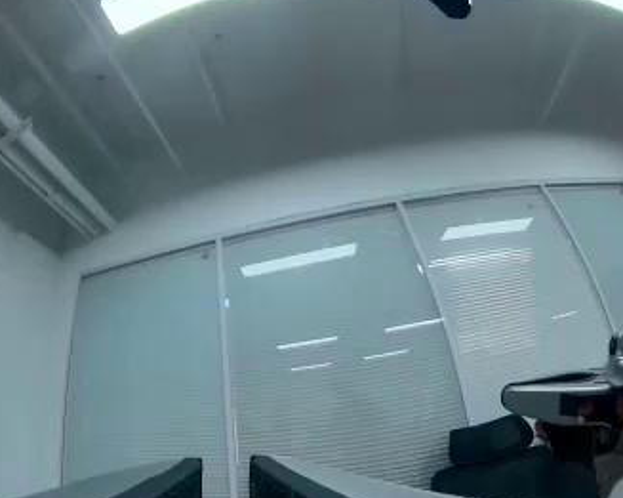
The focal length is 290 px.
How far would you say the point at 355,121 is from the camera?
92.48 inches

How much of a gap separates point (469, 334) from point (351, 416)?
72.2 cm

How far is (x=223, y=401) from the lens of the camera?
122.7 cm

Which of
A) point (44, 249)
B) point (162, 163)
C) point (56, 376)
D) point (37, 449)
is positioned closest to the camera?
point (37, 449)

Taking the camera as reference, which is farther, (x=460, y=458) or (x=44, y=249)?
(x=44, y=249)

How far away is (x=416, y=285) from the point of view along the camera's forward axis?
1.56 meters

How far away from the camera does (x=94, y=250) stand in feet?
5.89

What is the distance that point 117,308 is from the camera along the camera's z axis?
1535mm

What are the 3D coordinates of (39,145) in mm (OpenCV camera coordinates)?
(-1502, -701, 1202)

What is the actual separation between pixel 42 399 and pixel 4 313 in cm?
62.1

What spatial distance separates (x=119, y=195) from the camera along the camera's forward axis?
2104 millimetres

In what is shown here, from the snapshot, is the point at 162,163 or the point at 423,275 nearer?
the point at 423,275

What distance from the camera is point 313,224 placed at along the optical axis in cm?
180.4

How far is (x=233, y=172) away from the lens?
2099 millimetres

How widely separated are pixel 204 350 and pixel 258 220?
872 millimetres

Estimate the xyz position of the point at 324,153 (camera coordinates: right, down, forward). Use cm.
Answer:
(10.9, -68.7, 213.9)

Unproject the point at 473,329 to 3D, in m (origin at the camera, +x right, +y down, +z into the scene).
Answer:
(0.837, 0.369, 1.413)

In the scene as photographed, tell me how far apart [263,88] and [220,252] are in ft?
5.01

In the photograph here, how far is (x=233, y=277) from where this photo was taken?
1.62 metres

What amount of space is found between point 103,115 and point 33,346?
1987 millimetres

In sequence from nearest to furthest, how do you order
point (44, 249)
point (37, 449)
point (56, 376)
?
1. point (37, 449)
2. point (56, 376)
3. point (44, 249)

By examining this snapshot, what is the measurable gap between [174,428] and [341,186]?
1758 mm
